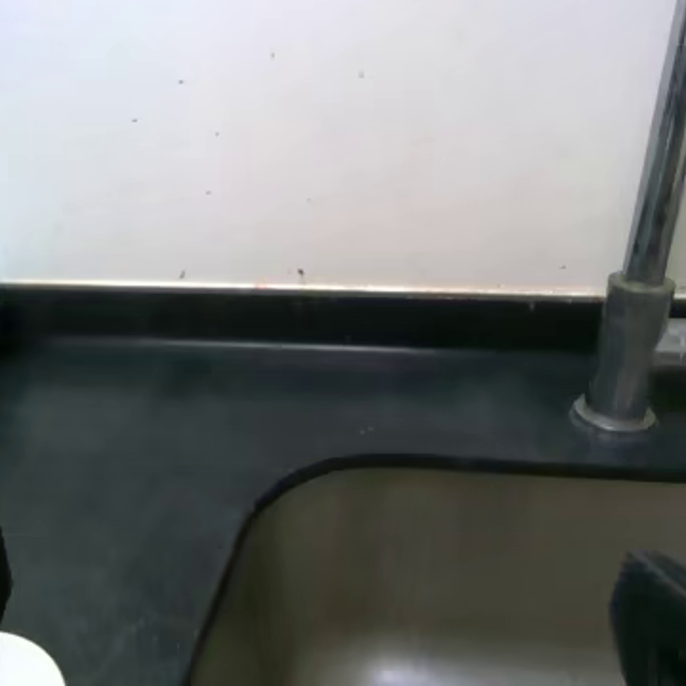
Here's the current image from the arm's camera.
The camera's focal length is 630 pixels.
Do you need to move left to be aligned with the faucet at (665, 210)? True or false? False
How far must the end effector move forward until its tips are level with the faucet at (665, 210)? 26.6 centimeters
